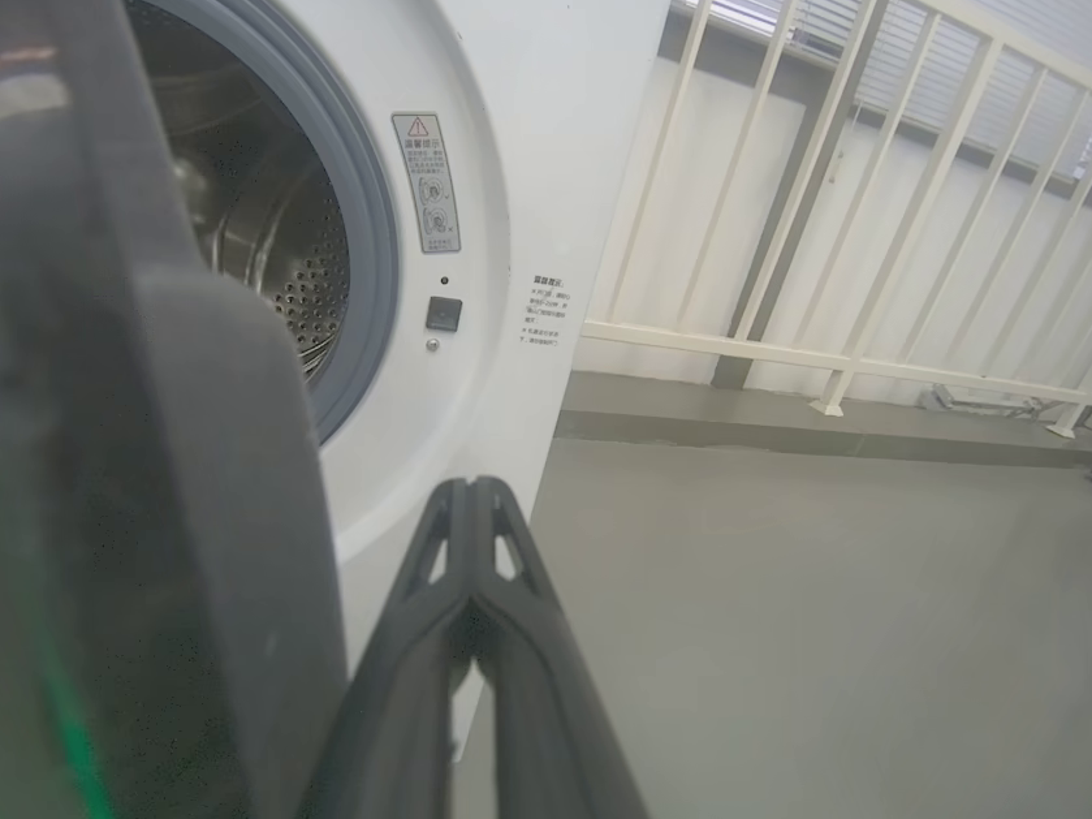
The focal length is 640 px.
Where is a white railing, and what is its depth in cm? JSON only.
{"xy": [1058, 347], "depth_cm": 182.2}
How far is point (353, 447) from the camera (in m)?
0.419
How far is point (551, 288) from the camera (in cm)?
39.4
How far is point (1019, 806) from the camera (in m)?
0.680
